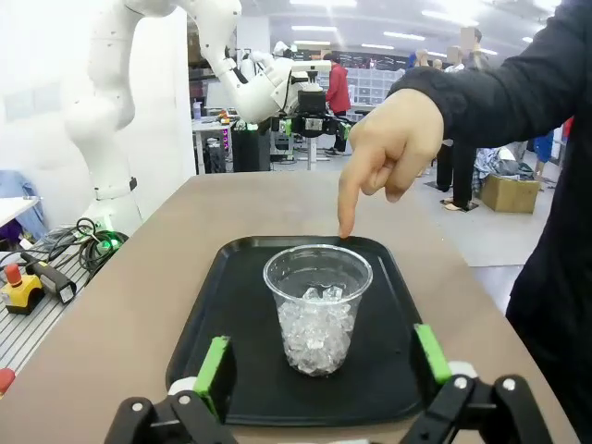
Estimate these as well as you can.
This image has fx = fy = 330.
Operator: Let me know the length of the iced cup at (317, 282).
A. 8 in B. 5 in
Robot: B
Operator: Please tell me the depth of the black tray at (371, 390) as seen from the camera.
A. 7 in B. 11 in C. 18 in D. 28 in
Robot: B
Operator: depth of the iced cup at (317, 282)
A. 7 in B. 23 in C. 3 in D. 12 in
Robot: D
